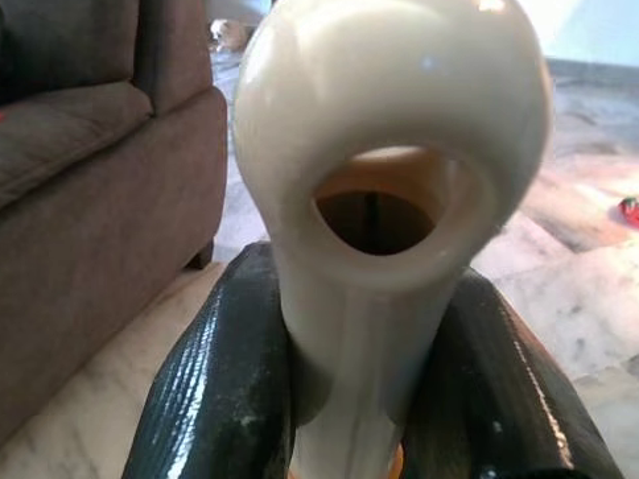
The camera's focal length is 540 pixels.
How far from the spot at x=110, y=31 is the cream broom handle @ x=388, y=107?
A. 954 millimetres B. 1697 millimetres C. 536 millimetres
A.
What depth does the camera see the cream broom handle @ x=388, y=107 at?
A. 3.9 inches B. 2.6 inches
B.
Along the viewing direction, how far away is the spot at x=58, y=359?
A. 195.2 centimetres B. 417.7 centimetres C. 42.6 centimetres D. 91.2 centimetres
D.
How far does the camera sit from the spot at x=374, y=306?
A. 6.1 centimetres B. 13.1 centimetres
A.
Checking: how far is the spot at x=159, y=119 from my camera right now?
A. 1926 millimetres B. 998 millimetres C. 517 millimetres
B.
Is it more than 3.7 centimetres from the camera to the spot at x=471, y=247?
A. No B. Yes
B.
